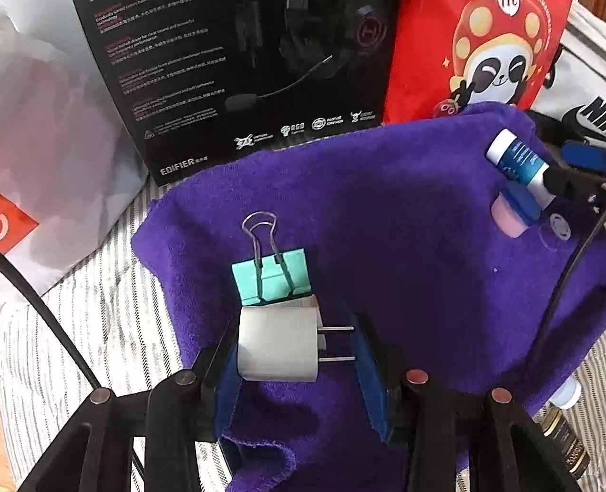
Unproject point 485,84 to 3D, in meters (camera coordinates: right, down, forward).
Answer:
(0.173, -0.152, 0.205)

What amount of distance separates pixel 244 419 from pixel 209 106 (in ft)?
0.630

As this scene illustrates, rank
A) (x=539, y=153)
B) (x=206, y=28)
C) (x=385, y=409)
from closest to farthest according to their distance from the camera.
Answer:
(x=385, y=409) → (x=206, y=28) → (x=539, y=153)

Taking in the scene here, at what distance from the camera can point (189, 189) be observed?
17.4 centimetres

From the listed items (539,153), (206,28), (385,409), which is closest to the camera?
(385,409)

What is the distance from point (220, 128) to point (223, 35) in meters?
0.074

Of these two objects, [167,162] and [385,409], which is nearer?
[385,409]

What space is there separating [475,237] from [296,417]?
17.0 centimetres

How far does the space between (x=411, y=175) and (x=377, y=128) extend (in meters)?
0.046

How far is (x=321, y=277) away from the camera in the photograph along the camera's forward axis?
0.177 m

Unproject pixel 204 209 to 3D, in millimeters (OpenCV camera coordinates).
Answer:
(-62, -23, 177)

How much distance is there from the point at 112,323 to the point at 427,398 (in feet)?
0.647

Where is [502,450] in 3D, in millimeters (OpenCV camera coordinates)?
(46, 47, 42)

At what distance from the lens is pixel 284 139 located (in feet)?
0.758

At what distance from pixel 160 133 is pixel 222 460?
0.711 feet

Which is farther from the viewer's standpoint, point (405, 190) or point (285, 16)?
point (405, 190)

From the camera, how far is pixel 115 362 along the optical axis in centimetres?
15.5

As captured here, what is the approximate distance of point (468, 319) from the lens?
16.0cm

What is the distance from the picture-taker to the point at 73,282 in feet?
0.599

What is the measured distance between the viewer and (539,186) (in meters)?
0.185

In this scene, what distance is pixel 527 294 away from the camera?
165 millimetres

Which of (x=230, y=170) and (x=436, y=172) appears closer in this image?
(x=230, y=170)

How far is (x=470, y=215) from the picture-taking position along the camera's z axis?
0.197 m
